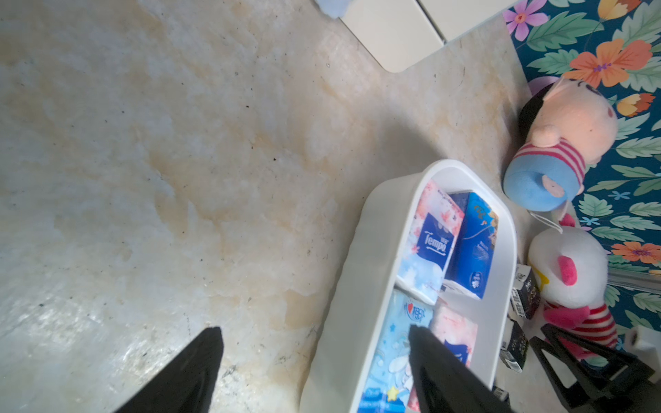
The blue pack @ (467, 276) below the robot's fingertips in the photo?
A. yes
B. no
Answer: B
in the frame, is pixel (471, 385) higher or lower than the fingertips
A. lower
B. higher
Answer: A
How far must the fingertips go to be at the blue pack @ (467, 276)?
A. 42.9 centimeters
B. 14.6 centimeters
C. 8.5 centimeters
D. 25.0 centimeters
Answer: B
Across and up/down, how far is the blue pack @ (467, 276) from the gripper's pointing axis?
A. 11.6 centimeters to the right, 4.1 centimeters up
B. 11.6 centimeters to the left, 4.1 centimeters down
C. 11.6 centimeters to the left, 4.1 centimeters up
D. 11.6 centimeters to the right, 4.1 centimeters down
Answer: D
